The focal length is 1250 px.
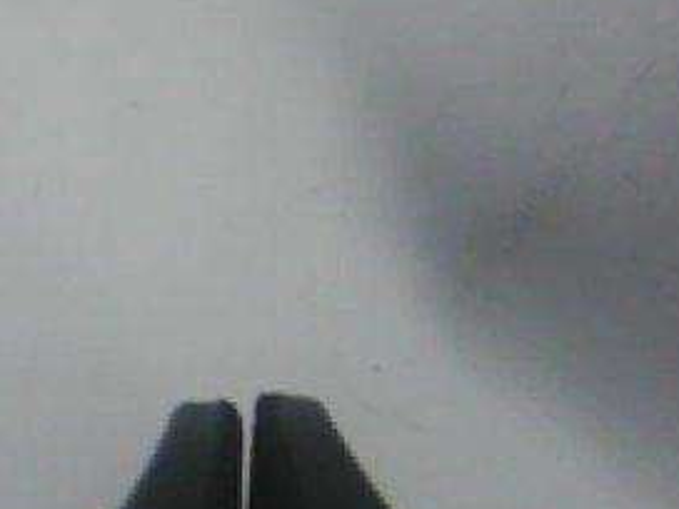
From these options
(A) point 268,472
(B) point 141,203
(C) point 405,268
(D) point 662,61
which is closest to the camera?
(A) point 268,472

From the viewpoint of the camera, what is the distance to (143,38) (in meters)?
0.182

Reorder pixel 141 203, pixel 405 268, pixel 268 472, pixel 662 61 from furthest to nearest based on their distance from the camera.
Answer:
pixel 141 203
pixel 405 268
pixel 662 61
pixel 268 472

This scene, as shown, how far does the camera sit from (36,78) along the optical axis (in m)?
0.194

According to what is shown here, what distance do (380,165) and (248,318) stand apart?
32 millimetres

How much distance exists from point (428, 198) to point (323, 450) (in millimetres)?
64

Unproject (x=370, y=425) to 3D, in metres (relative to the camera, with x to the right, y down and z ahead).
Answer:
(0.004, 0.023, 0.173)

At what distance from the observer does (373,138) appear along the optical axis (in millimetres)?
166

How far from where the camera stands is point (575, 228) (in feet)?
0.506

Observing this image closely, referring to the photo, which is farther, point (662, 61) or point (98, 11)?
point (98, 11)

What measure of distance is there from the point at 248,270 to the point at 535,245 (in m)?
0.043

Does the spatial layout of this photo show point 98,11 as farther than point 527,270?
Yes

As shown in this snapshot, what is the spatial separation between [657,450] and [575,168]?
0.035 m

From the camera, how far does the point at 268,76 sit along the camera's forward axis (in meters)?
0.172

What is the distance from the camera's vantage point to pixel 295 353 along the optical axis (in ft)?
0.581

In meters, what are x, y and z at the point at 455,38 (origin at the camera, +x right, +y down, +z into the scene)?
(0.015, -0.027, 0.158)

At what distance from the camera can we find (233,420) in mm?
114

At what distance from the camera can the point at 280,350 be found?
179 mm

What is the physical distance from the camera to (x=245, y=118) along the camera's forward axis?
175 millimetres

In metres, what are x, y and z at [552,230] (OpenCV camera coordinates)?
(0.026, -0.003, 0.156)

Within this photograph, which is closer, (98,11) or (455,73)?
(455,73)

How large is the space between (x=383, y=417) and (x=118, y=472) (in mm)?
49
